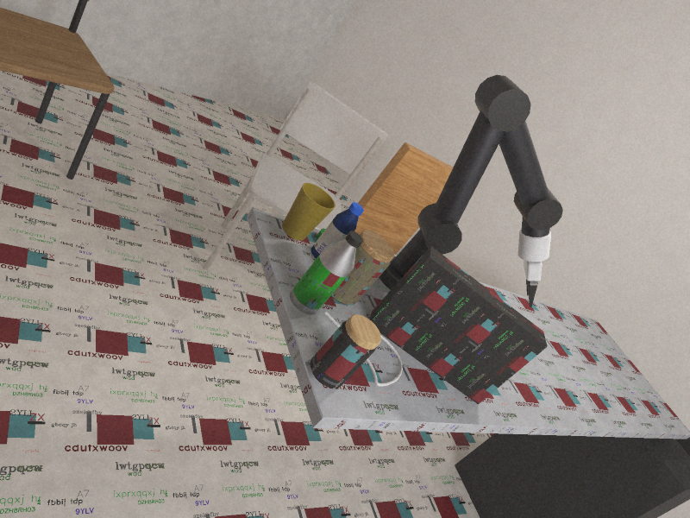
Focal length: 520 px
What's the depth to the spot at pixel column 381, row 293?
4.0 ft
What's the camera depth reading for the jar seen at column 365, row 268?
3.4 ft
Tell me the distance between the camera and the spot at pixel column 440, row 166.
7.6 ft
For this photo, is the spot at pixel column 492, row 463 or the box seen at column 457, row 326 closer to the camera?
The box seen at column 457, row 326
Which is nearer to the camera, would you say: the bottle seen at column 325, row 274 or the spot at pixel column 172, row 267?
The bottle seen at column 325, row 274
